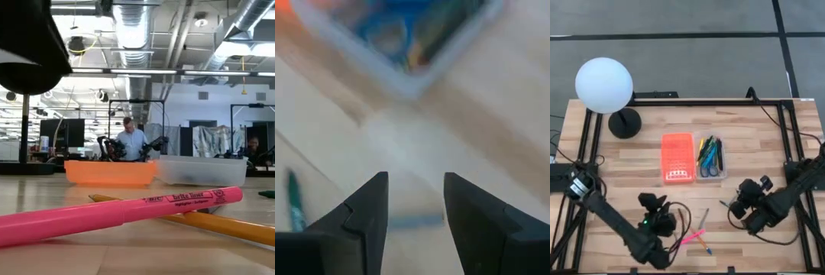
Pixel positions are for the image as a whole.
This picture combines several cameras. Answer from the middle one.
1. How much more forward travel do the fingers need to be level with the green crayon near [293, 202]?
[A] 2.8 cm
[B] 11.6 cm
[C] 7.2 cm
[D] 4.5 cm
D
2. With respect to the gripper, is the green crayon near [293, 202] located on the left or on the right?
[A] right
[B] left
B
